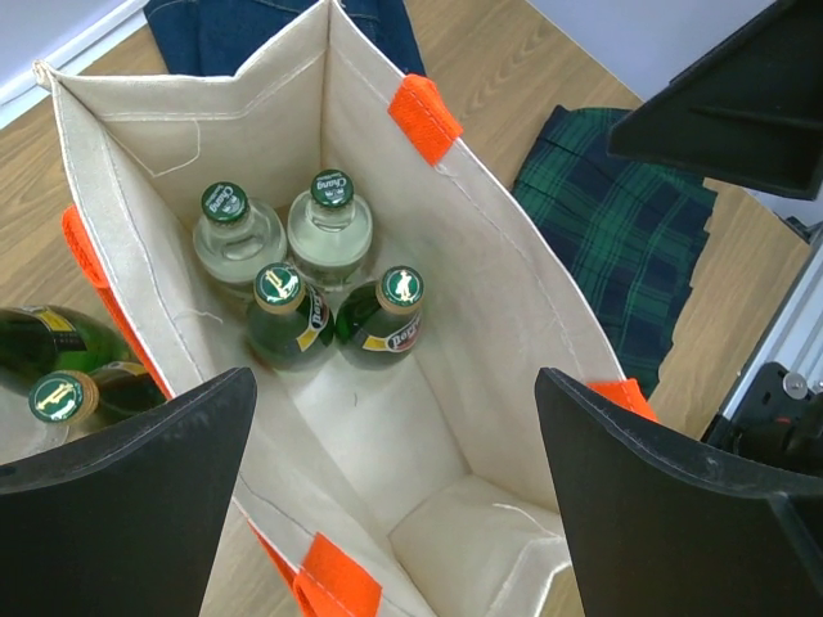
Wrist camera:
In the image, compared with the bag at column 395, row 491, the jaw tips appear higher.
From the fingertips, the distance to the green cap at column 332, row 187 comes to 20.4 centimetres.
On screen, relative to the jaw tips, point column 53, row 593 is lower.
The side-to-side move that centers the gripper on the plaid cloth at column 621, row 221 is 21.9 centimetres to the right.
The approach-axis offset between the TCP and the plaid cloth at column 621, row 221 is 32.3 centimetres.
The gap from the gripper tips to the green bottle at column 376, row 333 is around 19.9 centimetres.
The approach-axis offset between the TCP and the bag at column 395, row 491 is 8.5 centimetres.
